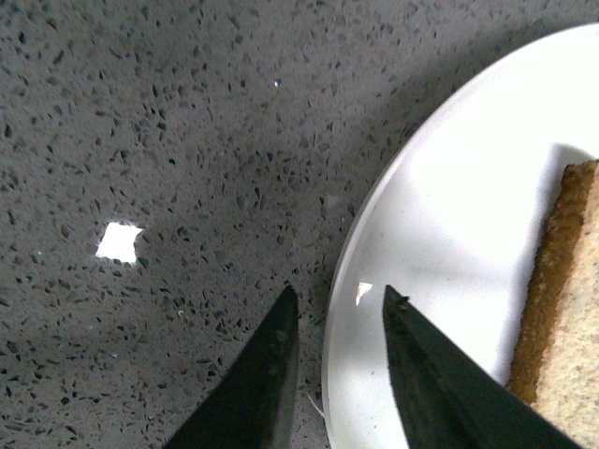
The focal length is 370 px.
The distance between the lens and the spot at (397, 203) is 108 mm.
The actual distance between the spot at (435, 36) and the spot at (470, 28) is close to 12 mm.
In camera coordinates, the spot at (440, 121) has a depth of 103 mm.
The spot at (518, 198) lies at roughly 123 mm from the camera.
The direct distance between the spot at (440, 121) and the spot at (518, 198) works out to 44 mm.
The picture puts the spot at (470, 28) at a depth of 112 mm.
